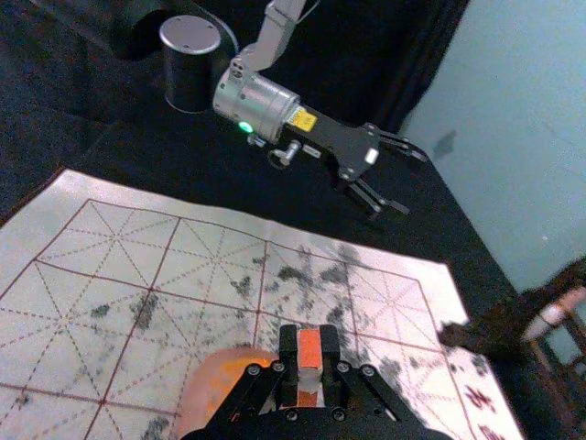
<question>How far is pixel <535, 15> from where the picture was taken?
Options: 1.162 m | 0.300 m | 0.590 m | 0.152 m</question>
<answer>0.590 m</answer>
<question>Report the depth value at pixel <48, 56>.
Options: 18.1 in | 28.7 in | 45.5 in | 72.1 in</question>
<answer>28.7 in</answer>
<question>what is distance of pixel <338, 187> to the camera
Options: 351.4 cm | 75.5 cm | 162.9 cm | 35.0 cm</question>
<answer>35.0 cm</answer>
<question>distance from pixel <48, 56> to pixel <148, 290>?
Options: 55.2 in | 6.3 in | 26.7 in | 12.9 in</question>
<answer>26.7 in</answer>
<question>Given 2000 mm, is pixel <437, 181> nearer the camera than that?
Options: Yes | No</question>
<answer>Yes</answer>
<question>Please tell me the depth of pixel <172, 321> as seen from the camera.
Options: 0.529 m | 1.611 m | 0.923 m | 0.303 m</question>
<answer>0.303 m</answer>
